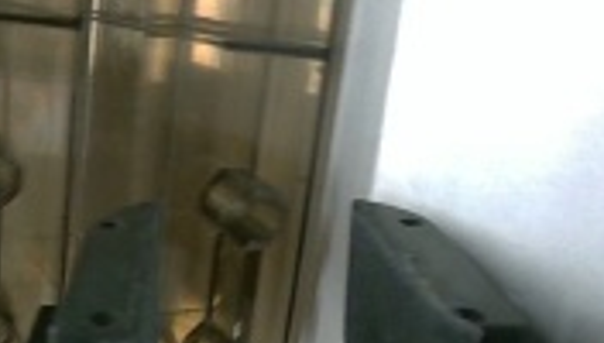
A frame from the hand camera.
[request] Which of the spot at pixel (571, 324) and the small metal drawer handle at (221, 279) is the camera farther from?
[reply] The small metal drawer handle at (221, 279)
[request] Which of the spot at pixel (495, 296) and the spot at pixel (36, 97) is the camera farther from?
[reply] The spot at pixel (36, 97)
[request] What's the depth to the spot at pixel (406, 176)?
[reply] Around 4.0 inches
